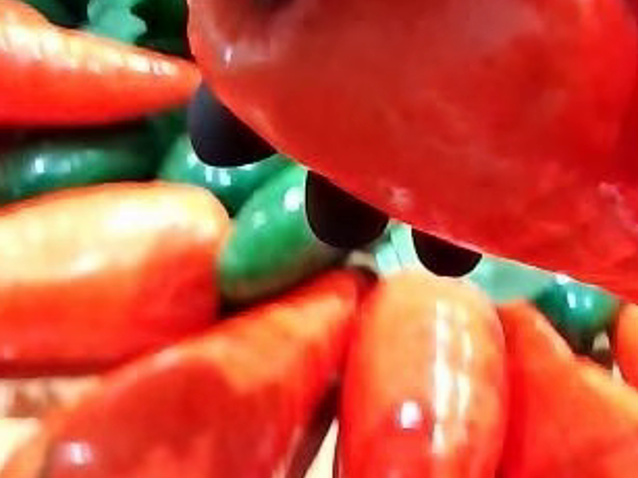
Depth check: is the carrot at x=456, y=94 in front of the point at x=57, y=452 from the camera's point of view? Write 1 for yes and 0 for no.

1

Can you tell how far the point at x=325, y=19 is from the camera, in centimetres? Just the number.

7

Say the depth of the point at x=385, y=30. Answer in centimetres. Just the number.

7

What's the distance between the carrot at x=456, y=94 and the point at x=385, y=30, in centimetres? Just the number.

1

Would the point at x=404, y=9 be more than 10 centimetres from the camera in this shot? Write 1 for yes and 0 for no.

0

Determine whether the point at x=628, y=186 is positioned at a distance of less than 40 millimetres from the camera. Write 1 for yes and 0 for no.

0

